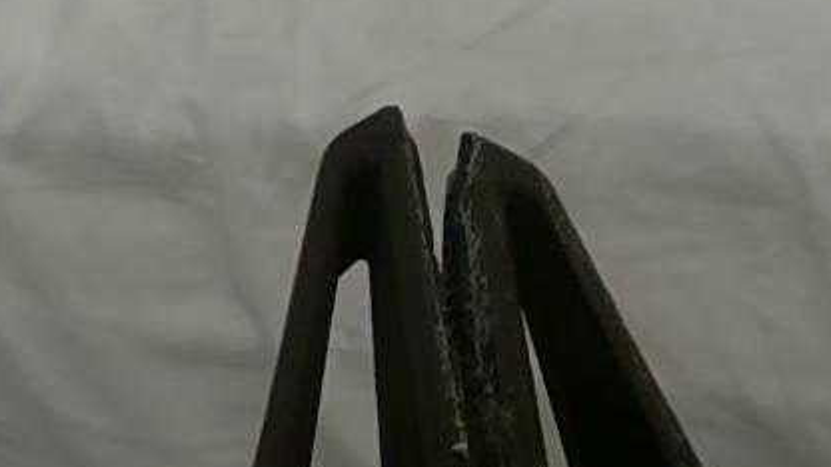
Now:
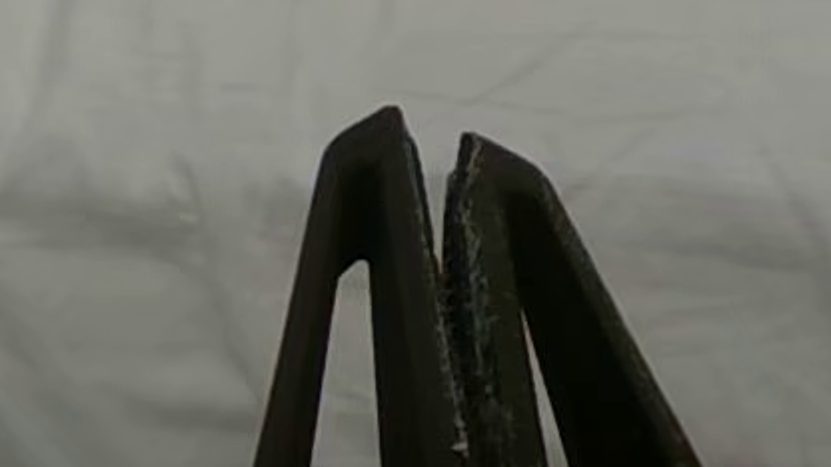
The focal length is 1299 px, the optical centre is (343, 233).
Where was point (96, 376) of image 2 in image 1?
[108, 313]
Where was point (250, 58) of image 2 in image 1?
[255, 7]
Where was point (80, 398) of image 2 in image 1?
[92, 335]
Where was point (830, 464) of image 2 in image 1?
[807, 394]
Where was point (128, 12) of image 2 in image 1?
out of view
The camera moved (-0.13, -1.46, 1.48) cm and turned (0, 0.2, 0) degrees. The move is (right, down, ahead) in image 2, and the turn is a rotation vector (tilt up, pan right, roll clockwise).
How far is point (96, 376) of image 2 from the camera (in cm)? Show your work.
Match in image 1: (108, 313)
Lens distortion: small
With the camera's turn undone = (108, 313) rotated by (0, -0.2, 0) degrees = (103, 313)
Shift in y = 313 − 376 = -63 px
Pixels from centre = 313 − 233 = 80 px
Depth = (focal length × move down − pixels from centre × move ahead) / shift = (1299 × (-1.46) − 80 × 1.48) / (-63) = (-1896.54 − 118.4) / (-63) = -2014.94 / (-63) = 32.0 cm
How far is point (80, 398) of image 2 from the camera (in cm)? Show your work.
Match in image 1: (92, 335)
Lens distortion: small
With the camera's turn undone = (92, 335) rotated by (0, -0.2, 0) degrees = (87, 335)
Shift in y = 335 − 398 = -63 px
Pixels from centre = 335 − 233 = 102 px
Depth = (focal length × move down − pixels from centre × move ahead) / shift = (1299 × (-1.46) − 102 × 1.48) / (-63) = (-1896.54 − 150.96) / (-63) = -2047.5 / (-63) = 32.5 cm
